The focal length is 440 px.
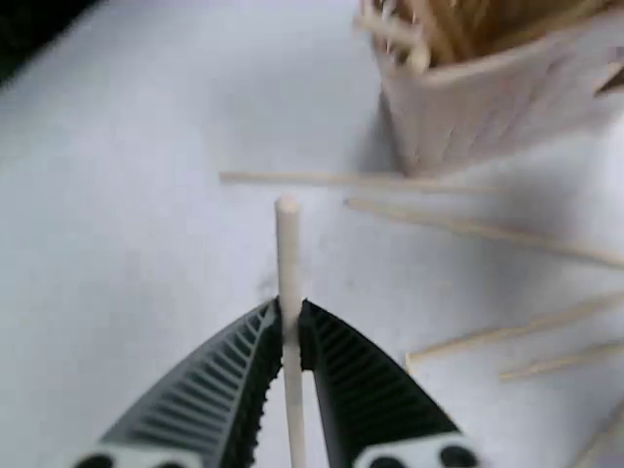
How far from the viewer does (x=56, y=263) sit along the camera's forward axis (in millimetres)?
361

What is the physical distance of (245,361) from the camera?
0.337ft

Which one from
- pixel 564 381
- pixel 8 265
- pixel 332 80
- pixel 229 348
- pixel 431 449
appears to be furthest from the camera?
pixel 8 265

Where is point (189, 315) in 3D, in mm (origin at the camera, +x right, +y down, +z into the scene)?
(-92, 60, 329)

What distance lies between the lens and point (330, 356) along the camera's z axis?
0.351 ft

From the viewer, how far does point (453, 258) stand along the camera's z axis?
0.937ft

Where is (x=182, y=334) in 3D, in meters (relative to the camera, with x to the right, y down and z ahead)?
(-0.097, 0.074, 0.329)

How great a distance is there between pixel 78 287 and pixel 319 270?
0.199m

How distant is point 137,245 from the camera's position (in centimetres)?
34.3

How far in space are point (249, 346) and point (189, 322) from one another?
0.237 metres

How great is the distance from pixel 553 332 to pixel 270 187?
207mm

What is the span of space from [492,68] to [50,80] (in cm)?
36.4

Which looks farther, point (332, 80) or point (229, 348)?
point (332, 80)

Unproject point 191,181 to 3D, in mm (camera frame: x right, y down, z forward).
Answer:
(-92, -40, 334)

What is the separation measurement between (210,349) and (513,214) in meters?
0.233

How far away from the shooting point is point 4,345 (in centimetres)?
36.9

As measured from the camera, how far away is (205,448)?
0.079m

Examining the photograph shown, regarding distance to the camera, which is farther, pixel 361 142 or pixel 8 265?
pixel 8 265

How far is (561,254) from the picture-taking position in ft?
0.891

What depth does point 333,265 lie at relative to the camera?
30.4 cm

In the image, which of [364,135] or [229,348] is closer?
[229,348]

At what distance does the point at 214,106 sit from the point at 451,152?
179 mm

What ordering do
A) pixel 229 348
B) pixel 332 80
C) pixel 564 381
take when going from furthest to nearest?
pixel 332 80 → pixel 564 381 → pixel 229 348
